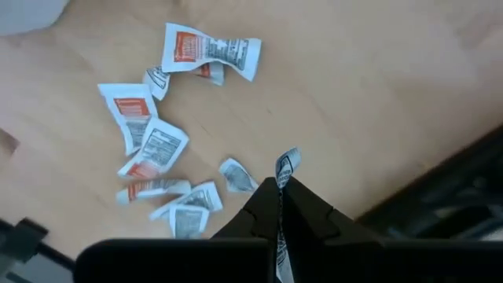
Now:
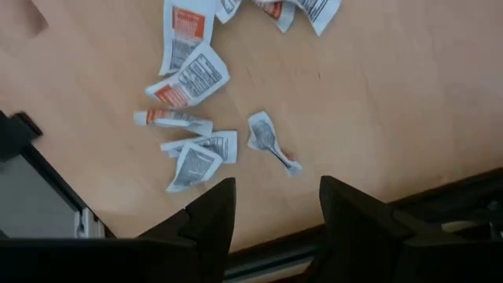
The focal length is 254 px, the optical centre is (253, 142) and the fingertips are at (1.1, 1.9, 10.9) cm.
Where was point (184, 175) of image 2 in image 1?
[181, 232]
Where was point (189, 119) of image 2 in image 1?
[166, 185]
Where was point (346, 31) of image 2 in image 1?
[277, 66]
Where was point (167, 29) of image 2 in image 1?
[117, 116]
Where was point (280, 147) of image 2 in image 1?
[257, 182]
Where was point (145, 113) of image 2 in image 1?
[126, 190]
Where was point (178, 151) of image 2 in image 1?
[166, 215]
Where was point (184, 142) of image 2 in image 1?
[169, 205]
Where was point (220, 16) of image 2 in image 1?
[156, 94]
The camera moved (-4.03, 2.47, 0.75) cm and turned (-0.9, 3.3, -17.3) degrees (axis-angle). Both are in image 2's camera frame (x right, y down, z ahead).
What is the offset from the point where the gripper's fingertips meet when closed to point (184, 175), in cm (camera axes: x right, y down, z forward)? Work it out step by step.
In image 1: (181, 232)
Lens distortion: small
With the camera's turn undone = (181, 232) rotated by (0.9, -3.3, 17.3) degrees = (142, 201)
Shift in x = 142 - 184 = -42 px
Pixels from centre = 142 - 253 = -111 px
Depth = (focal length × move right - pixels from centre × move ahead) / shift = (254 × (-4.03) - (-111) × 0.75) / (-42) = (-1023.62 - (-83.25)) / (-42) = -940.37 / (-42) = 22.4 cm
Right of the camera = (x - centre x) × depth / focal length = (184 - 253) × 22.4 / 254 = -6.1 cm
Down from the camera = (y - centre y) × depth / focal length = (175 - 142) × 22.4 / 254 = 2.9 cm
Offset = (right, down, depth) - fingertips = (-6.1, 2.9, 22.4) - (1.1, 1.9, 10.9) = (-7.2, 1.0, 11.5) cm
Is that point where the fingertips would close? no
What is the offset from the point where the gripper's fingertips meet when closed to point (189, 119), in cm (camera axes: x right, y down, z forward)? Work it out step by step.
In image 1: (166, 185)
Lens distortion: small
With the camera's turn undone = (166, 185) rotated by (0.9, -3.3, 17.3) degrees = (141, 151)
Shift in x = 141 - 189 = -48 px
Pixels from centre = 141 - 253 = -112 px
Depth = (focal length × move right - pixels from centre × move ahead) / shift = (254 × (-4.03) - (-112) × 0.75) / (-48) = (-1023.62 - (-84)) / (-48) = -939.62 / (-48) = 19.6 cm
Right of the camera = (x - centre x) × depth / focal length = (189 - 253) × 19.6 / 254 = -4.9 cm
Down from the camera = (y - centre y) × depth / focal length = (119 - 142) × 19.6 / 254 = -1.8 cm
Offset = (right, down, depth) - fingertips = (-4.9, -1.8, 19.6) - (1.1, 1.9, 10.9) = (-6.0, -3.7, 8.7) cm
Is that point where the fingertips would close? no
